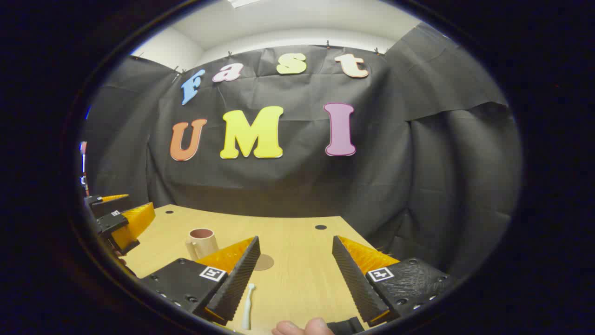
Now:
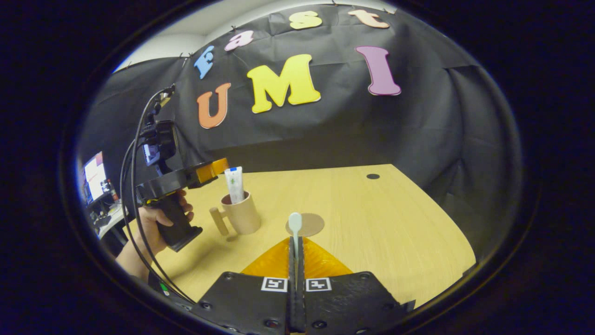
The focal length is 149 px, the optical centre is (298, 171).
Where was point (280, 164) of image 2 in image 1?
[238, 209]
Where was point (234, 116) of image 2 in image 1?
[203, 155]
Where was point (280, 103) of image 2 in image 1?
[245, 153]
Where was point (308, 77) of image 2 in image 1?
[275, 132]
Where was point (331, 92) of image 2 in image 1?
[292, 150]
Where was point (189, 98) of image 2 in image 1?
[167, 121]
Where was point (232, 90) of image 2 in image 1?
[206, 127]
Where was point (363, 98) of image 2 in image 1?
[319, 158]
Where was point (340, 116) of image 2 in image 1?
[296, 172]
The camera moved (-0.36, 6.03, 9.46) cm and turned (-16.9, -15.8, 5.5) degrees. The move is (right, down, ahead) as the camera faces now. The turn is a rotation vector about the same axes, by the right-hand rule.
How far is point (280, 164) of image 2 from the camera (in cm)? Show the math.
Same point in image 1: (238, 209)
Lens distortion: too large to triangulate
Depth by eye ≈ 79.4 cm
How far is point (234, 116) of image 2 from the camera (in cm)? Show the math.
Same point in image 1: (203, 155)
Lens distortion: too large to triangulate
Depth by eye ≈ 78.1 cm
